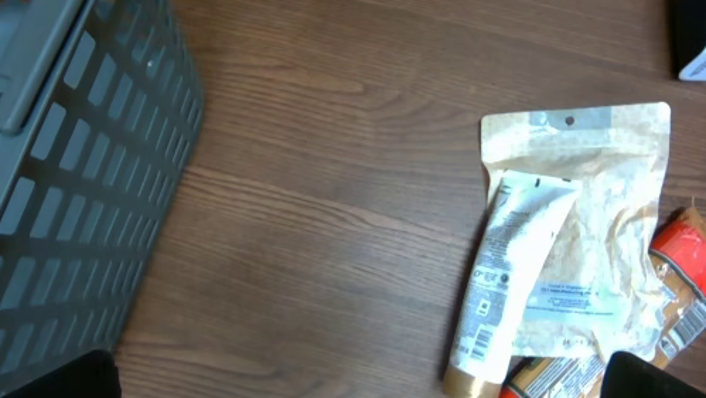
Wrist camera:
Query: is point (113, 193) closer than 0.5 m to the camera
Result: yes
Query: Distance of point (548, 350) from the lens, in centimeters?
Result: roughly 38.8 cm
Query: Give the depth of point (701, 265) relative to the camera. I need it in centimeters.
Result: roughly 40.7 cm
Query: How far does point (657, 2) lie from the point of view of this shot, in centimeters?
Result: roughly 49.2 cm
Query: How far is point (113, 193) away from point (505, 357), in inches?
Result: roughly 12.7 in
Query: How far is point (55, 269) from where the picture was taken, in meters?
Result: roughly 0.251 m
